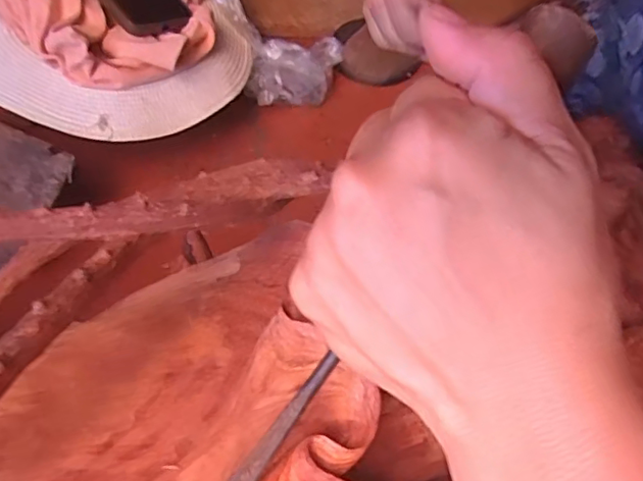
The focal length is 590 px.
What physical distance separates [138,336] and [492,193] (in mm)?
147

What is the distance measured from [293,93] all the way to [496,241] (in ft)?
1.81

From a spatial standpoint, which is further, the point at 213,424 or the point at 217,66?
the point at 217,66

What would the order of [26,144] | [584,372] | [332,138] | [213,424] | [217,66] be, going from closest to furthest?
[584,372] → [213,424] → [26,144] → [217,66] → [332,138]

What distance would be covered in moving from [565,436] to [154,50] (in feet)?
1.63

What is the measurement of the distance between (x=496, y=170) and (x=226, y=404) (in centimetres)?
12.5

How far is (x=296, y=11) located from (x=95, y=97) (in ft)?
1.16

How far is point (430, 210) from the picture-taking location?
0.15 m

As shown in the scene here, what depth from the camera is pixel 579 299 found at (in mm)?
146

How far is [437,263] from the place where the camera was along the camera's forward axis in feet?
0.49

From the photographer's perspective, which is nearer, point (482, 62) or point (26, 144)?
point (482, 62)

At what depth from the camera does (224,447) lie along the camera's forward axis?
7.82 inches

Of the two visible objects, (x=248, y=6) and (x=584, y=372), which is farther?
(x=248, y=6)

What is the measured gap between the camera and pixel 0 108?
0.49 m

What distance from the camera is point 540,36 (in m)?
0.17

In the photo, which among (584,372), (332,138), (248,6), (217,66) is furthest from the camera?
(248,6)

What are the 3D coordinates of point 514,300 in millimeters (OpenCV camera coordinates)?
(46, 14, 146)

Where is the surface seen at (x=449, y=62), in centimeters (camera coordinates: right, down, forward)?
(3.3, -4.7, 16.2)

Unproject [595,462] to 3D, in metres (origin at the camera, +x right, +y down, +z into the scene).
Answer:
(0.060, 0.049, 0.137)

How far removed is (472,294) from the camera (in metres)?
0.15

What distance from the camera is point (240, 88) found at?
598 millimetres

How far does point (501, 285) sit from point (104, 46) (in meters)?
0.48

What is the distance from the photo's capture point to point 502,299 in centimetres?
14.6
